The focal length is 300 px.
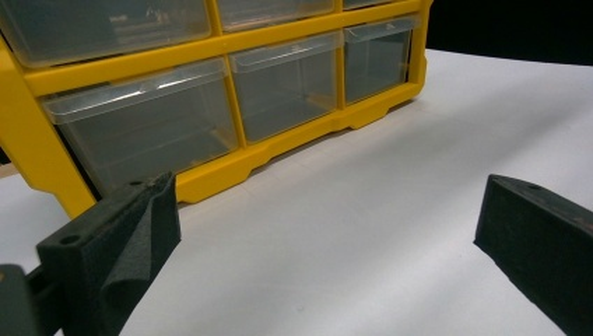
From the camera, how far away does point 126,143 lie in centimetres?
21.3

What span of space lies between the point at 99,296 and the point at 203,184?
19.3 cm

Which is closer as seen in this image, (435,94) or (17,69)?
(17,69)

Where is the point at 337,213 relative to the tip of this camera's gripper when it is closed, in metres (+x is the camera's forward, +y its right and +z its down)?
(0.114, 0.021, 0.026)

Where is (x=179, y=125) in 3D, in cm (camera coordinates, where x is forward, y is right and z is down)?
(23.1, -8.9, -3.3)

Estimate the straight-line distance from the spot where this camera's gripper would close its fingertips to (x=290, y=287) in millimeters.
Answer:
89

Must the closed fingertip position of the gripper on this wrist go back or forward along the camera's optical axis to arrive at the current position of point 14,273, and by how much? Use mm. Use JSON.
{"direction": "back", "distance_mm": 63}

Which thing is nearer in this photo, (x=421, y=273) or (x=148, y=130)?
(x=421, y=273)

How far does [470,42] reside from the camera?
878 millimetres

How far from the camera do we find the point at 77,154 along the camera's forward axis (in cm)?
19.5

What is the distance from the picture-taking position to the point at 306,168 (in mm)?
285

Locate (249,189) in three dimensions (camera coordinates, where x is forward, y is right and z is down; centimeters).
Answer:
(26.6, -4.1, 1.9)

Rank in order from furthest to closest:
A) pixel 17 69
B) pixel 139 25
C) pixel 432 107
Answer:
pixel 432 107 > pixel 139 25 > pixel 17 69

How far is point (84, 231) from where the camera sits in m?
0.06

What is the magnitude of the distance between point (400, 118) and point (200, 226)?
25.8 cm

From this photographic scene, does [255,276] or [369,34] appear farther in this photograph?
[369,34]

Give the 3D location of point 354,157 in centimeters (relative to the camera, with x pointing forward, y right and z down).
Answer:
(29.5, 5.6, -1.1)

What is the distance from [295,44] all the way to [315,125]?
0.08 m

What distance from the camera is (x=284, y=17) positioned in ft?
0.82

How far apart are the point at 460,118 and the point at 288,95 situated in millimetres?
205

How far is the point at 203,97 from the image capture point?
233 millimetres

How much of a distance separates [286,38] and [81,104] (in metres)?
0.15

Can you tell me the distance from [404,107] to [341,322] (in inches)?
11.88

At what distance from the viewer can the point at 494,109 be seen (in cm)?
35.6

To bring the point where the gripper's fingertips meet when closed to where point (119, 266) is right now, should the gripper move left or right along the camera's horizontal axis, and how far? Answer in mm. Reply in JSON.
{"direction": "left", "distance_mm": 49}

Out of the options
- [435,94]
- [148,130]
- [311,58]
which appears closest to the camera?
[148,130]

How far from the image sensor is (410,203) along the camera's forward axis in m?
0.23
